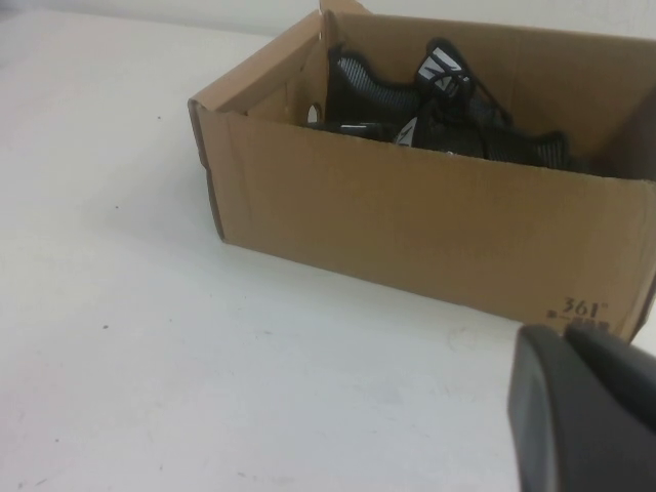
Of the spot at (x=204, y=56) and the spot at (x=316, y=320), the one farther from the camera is the spot at (x=204, y=56).
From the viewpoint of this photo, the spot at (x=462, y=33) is 53.0 cm away.
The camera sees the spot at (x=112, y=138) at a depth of 69.4 cm.
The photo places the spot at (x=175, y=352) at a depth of 42.7 cm.
